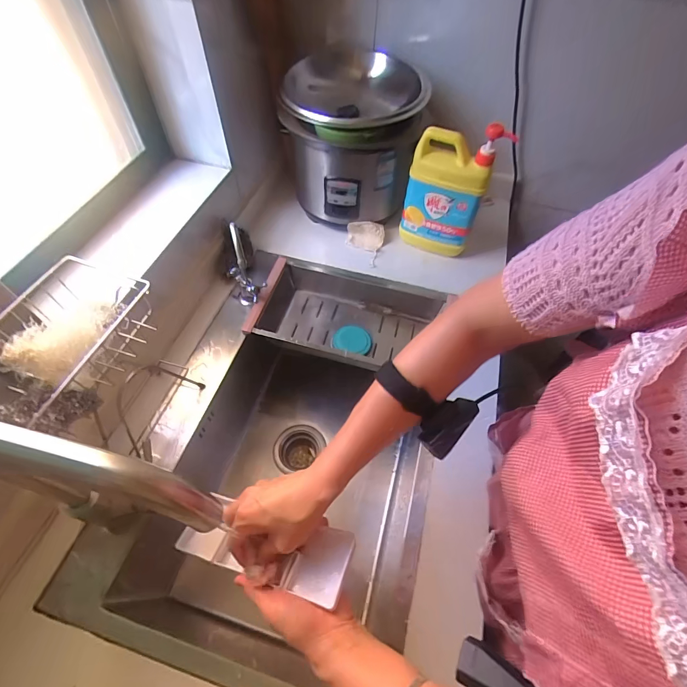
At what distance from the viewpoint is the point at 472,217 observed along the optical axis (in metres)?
0.726

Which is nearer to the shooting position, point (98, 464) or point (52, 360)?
point (98, 464)

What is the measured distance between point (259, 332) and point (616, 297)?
0.559 m

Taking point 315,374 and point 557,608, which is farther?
point 315,374

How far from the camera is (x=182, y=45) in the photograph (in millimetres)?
561

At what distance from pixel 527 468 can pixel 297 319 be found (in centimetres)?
57.5

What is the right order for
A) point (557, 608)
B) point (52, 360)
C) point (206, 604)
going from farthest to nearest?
point (206, 604) → point (52, 360) → point (557, 608)

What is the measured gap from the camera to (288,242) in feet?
2.861

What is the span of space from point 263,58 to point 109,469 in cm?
84.6

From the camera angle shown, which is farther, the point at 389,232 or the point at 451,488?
the point at 389,232

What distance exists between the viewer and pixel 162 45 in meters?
0.570

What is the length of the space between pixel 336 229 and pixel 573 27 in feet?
1.866

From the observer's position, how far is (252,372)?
1.022 m

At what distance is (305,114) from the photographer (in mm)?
641

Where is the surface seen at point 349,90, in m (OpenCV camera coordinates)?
(0.013, -0.506, 0.740)

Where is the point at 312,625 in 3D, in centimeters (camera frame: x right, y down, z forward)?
(-3.1, 27.9, 36.5)

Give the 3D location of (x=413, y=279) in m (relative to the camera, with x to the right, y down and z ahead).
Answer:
(0.153, -0.141, 0.807)

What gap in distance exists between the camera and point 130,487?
8.36 inches

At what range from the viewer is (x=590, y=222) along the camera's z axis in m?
0.262

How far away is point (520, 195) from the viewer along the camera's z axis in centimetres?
90.9

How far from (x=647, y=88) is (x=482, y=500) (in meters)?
0.996

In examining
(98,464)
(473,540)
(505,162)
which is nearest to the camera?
(98,464)

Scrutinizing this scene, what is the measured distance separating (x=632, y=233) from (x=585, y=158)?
892mm
